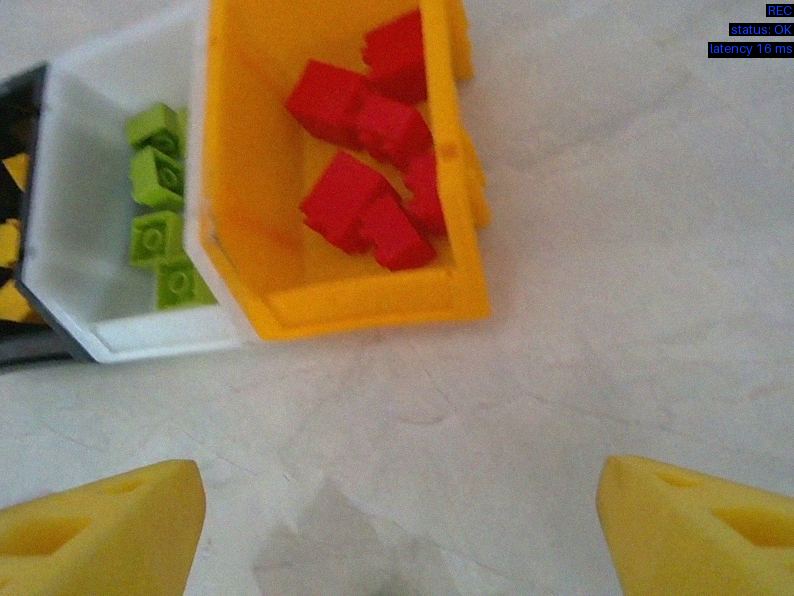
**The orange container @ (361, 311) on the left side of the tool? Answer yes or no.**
yes

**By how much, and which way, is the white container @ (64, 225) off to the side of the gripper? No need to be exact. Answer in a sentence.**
Relative to the jaws, the side-to-side position of the white container @ (64, 225) is 19 cm to the left.

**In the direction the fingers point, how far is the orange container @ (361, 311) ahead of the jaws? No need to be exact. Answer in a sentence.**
The forward distance from the fingertips along the gripper's pointing direction to the orange container @ (361, 311) is 13 cm.

